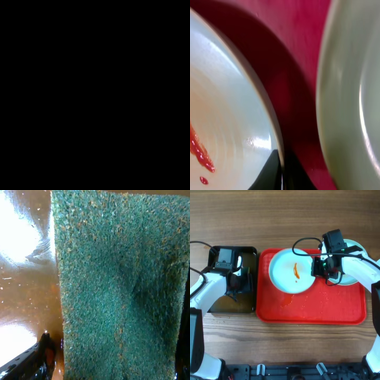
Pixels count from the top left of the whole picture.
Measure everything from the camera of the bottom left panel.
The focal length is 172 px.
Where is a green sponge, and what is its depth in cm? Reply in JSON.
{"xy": [124, 285], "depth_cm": 9.6}
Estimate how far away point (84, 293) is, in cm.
9.4
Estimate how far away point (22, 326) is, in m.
0.091
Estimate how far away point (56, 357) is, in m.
0.098
